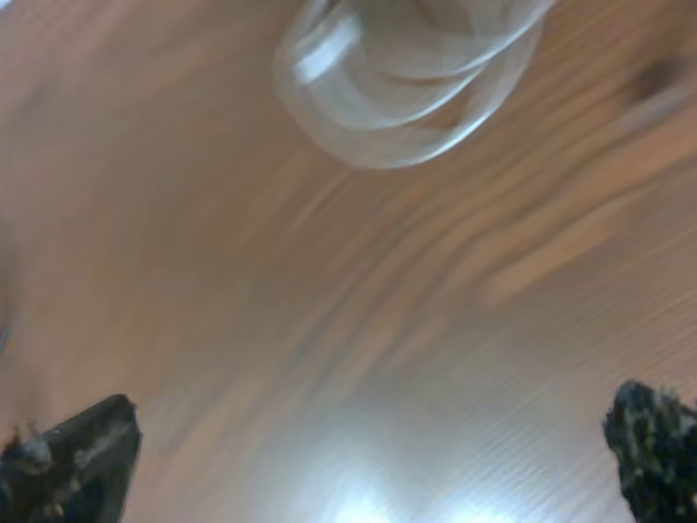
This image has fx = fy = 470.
Point (2, 317) lies at roughly 336 millimetres from the camera.
The estimated depth of point (549, 114) from the camera is 287 millimetres.
Measured in 3D, the distance from point (122, 208) to point (567, 440) is 329 millimetres.
The 3D distance between point (578, 456) and point (340, 451) comes to 152 millimetres.
The distance from the camera to point (578, 456) is 293 millimetres.
The distance separating point (431, 345) and point (549, 114) is roughly 162 millimetres.
